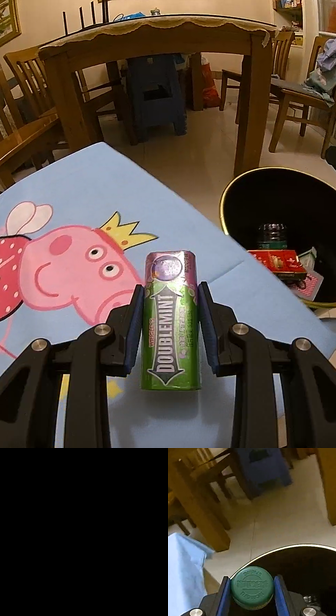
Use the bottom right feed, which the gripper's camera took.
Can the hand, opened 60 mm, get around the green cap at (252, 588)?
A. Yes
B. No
A.
